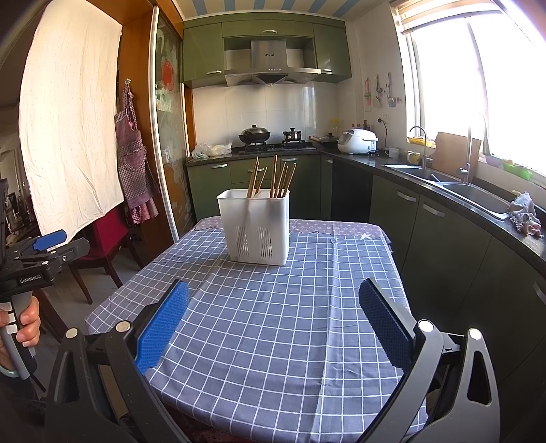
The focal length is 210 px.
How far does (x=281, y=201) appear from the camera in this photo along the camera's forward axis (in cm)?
39.1

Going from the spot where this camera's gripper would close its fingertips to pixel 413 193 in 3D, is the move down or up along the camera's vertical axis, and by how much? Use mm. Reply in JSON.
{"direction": "up", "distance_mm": 179}

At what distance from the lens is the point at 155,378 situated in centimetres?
21.0

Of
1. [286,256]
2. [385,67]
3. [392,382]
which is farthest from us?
[385,67]

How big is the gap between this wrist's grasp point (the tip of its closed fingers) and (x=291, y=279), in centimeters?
29.8

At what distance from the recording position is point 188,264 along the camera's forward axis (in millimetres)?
481

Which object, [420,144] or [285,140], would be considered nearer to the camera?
[420,144]

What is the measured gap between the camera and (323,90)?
6.969 ft

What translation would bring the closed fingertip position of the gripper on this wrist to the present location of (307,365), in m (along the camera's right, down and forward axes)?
(0.049, 0.158, 0.111)

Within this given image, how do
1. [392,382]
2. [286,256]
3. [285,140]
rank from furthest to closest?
1. [285,140]
2. [286,256]
3. [392,382]

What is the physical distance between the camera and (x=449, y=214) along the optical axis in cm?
58.1

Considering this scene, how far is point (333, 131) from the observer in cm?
225.2

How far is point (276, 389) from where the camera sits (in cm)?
21.0

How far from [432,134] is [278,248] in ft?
5.281

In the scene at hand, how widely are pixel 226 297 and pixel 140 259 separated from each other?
1586 millimetres

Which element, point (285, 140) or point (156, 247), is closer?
point (156, 247)

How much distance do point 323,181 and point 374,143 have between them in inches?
25.38

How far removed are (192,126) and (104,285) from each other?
1.895 metres

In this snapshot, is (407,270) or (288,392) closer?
(288,392)

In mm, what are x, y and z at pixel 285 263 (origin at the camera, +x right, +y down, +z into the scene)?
(31, 88, 466)

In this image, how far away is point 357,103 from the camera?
183.1cm

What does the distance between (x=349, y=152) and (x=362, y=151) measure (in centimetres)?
11.1

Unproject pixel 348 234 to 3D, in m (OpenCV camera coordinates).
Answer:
(0.217, 0.029, 0.566)

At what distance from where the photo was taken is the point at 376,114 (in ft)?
5.394

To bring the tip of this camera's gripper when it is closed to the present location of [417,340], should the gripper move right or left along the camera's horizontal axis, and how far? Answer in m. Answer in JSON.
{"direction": "right", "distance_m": 0.055}

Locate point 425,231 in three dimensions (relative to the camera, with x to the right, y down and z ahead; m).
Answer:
(0.668, 0.028, 0.738)

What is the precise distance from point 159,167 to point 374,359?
1465 millimetres
